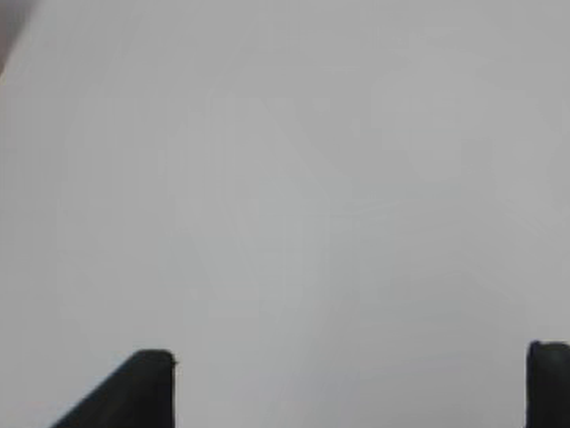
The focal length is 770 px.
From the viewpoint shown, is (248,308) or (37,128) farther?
(37,128)

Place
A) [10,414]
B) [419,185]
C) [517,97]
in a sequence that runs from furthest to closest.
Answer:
[517,97]
[419,185]
[10,414]

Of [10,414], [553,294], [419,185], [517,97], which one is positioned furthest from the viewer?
[517,97]

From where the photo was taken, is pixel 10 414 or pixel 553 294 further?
pixel 553 294

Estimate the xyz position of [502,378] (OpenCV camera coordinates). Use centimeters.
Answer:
(10.2, 7.7, 35.4)

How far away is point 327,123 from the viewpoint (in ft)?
1.504

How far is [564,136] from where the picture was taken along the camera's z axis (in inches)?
17.77

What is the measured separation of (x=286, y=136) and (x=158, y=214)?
0.088 meters

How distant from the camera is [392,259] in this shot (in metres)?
0.397

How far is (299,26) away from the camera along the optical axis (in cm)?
51.5

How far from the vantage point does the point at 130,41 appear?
0.505m

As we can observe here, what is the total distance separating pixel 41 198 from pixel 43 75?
9.8 centimetres

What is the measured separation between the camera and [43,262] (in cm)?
39.8

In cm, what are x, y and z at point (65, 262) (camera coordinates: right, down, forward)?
(-10.8, 2.5, 39.7)

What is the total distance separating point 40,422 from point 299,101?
0.758 ft

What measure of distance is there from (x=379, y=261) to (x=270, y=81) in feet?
0.482

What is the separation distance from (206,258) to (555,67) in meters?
0.261

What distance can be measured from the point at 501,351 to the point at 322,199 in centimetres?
12.6

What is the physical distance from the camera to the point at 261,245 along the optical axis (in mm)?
403

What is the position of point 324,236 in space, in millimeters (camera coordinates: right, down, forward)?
(21, 12, 406)

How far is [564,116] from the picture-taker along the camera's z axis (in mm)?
463

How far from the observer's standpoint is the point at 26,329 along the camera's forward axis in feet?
1.226
